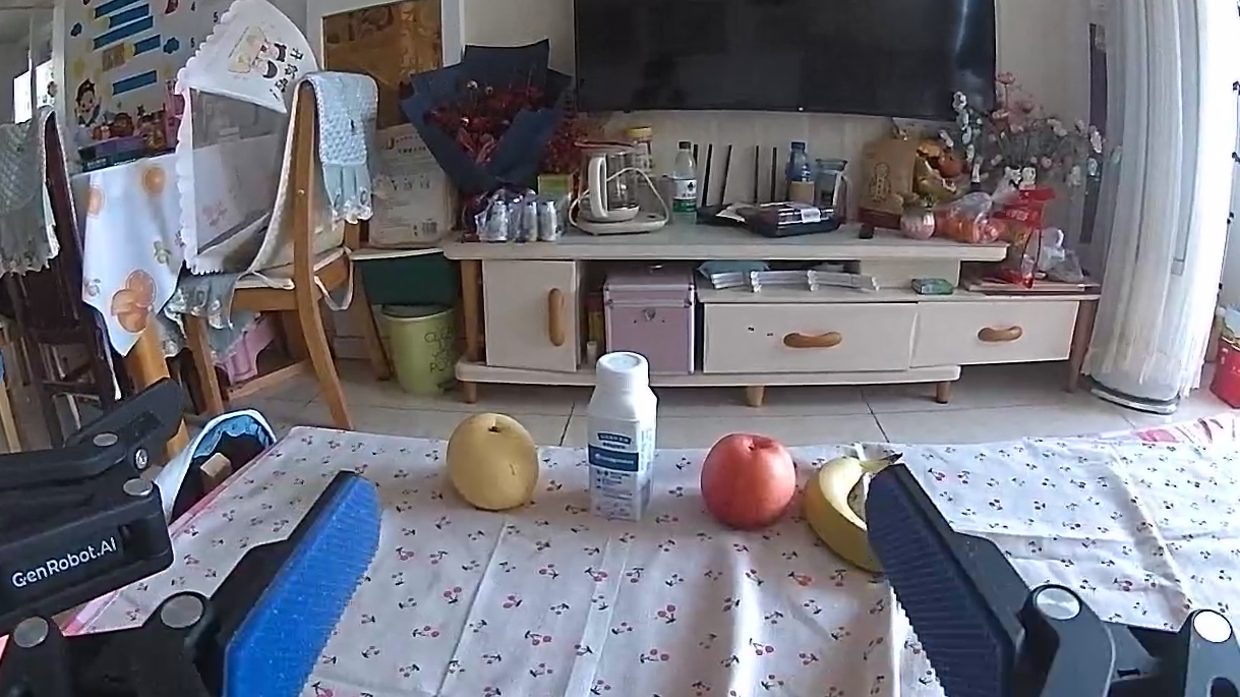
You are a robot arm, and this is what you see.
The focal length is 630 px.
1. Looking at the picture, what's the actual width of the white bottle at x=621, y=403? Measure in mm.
52
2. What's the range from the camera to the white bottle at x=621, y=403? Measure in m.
0.475
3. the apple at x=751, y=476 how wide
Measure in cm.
7.7
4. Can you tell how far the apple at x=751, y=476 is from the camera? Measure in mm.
470
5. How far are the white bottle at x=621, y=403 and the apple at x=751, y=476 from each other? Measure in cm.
11.7
